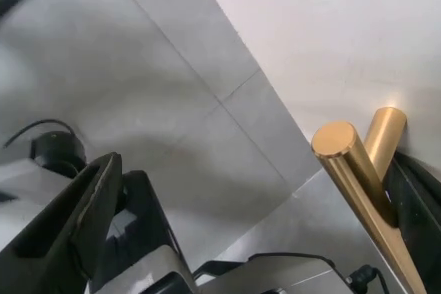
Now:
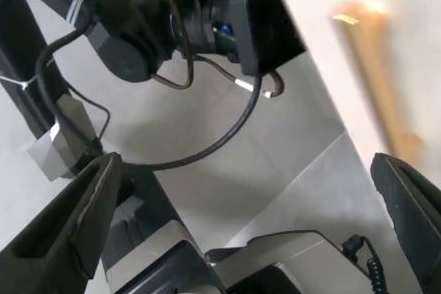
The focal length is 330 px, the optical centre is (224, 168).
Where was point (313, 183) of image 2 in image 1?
[329, 201]
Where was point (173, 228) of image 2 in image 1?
[164, 255]
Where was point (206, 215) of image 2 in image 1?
[211, 223]
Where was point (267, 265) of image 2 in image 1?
[267, 290]
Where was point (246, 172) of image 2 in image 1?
[257, 184]
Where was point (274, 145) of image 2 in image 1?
[290, 158]
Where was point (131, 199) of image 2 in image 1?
[123, 213]
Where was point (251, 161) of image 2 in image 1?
[263, 173]
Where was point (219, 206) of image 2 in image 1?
[225, 215]
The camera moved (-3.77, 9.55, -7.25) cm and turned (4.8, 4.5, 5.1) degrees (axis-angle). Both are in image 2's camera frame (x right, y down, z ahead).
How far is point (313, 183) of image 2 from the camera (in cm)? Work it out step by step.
Same point in image 1: (329, 201)
Lens distortion: small
Corrected for the turn = (329, 201) rotated by (-4.8, -4.5, -5.1) degrees = (306, 220)
Shift in y = 220 - 183 = 37 px
Pixels from centre = 220 - 168 = 52 px
Depth = (focal length * move down - pixels from centre * move ahead) / shift = (330 * 9.55 - 52 * (-7.25)) / 37 = (3151.5 - (-377)) / 37 = 3528.5 / 37 = 95.4 cm
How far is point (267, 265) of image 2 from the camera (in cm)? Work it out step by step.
Same point in image 1: (267, 290)
Lens distortion: small
Corrected for the turn = (267, 290) rotated by (-4.8, -4.5, -5.1) degrees = (254, 318)
Shift in y = 318 - 265 = 53 px
Pixels from centre = 318 - 168 = 150 px
Depth = (focal length * move down - pixels from centre * move ahead) / shift = (330 * 9.55 - 150 * (-7.25)) / 53 = (3151.5 - (-1087.5)) / 53 = 4239 / 53 = 80.0 cm
